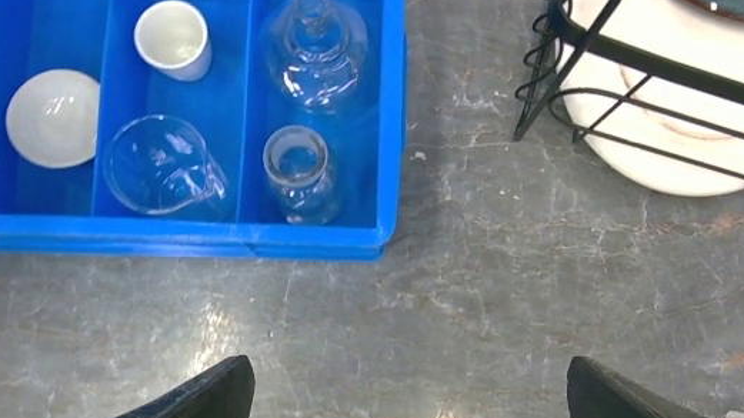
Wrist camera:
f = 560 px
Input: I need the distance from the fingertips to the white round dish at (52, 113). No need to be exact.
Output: 34 cm.
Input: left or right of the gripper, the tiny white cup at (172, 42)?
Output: Left.
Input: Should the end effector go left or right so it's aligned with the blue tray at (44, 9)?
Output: Left.
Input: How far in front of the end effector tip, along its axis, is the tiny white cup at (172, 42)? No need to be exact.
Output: 28 cm.
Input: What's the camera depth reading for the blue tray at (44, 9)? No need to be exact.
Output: 39 cm.
